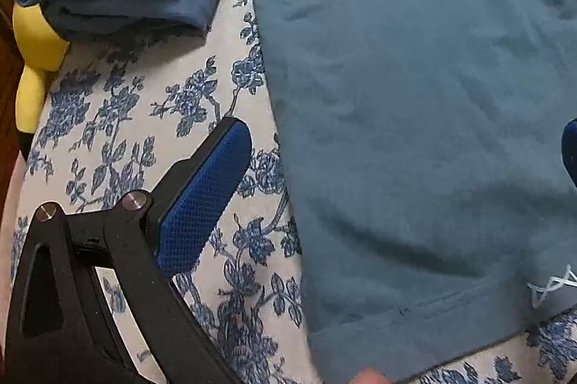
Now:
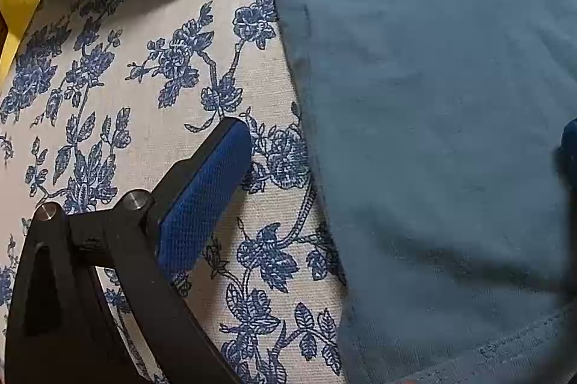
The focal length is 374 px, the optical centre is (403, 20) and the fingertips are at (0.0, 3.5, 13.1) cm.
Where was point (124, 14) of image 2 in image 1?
[145, 63]
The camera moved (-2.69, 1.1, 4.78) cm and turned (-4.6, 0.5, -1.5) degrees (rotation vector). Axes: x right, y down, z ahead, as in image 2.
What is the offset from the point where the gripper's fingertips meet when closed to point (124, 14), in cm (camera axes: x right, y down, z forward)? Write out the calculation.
In image 1: (145, 63)
Lens distortion: too large to triangulate
Depth ≈ 15.7 cm
Right of the camera ≈ -14.7 cm
Down from the camera ≈ -0.4 cm
Offset = (right, down, depth) - fingertips = (-14.7, -0.4, 15.7) - (0.0, 3.5, 13.1) = (-14.7, -3.9, 2.6) cm
If I closed now, would that point be between the fingertips? no
